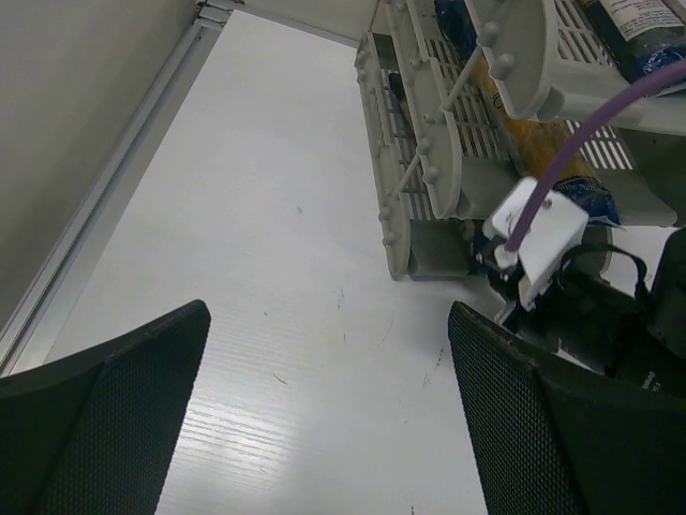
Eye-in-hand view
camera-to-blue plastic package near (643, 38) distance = 0.275 m
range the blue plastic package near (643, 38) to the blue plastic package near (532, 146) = 0.095 m
